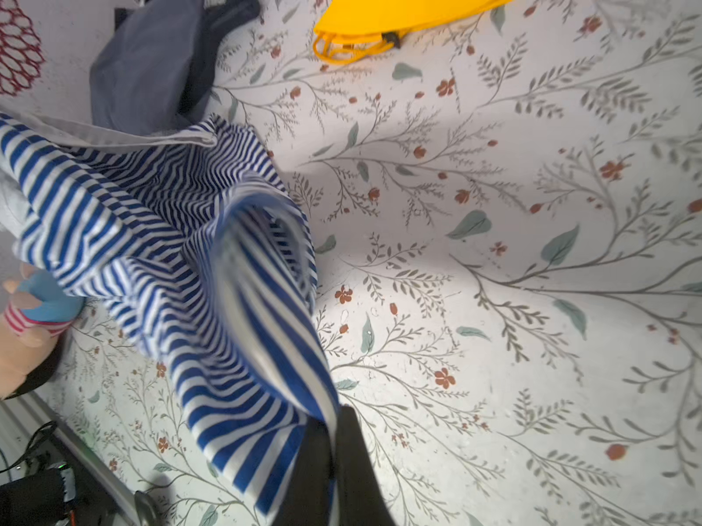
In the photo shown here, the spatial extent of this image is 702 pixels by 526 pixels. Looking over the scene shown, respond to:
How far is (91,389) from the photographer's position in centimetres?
39.7

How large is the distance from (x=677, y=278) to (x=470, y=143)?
0.523 feet

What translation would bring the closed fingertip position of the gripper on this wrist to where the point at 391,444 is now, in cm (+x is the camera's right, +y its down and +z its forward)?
(3.7, 8.7, 14.6)

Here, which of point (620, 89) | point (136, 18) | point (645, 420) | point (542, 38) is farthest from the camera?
point (136, 18)

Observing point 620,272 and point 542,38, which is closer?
point 620,272

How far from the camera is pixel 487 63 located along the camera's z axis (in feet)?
0.87

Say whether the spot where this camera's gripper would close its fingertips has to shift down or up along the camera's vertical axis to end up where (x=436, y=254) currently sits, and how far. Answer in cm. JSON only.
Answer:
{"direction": "up", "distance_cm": 5.6}

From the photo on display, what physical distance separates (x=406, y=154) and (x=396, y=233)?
72mm

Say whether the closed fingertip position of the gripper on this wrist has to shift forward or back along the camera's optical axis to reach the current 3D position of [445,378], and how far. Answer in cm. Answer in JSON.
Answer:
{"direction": "forward", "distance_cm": 14.0}

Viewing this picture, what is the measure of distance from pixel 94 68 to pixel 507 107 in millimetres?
609

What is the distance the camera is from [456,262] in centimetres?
24.7

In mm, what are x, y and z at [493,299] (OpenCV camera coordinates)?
(108, 26, 233)

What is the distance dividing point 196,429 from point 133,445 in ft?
1.20

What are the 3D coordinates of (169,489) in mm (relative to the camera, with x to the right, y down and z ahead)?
(-201, 234, 316)

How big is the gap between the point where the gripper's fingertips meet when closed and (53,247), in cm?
16.3

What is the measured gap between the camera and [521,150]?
0.24 meters

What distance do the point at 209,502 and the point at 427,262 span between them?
31.2 cm

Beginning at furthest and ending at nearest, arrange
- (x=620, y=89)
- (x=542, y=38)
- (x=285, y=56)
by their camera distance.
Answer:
(x=285, y=56) > (x=542, y=38) > (x=620, y=89)

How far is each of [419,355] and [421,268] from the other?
0.222 ft

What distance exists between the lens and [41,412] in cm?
43.2

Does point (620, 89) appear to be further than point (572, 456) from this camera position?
Yes

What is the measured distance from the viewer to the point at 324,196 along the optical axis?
306 millimetres

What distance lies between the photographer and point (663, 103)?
215 millimetres

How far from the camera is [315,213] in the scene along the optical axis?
1.004ft

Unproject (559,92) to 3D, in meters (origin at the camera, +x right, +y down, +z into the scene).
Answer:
(0.164, -0.126, 0.241)

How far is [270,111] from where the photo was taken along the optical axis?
0.36 meters

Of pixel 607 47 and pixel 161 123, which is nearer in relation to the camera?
pixel 607 47
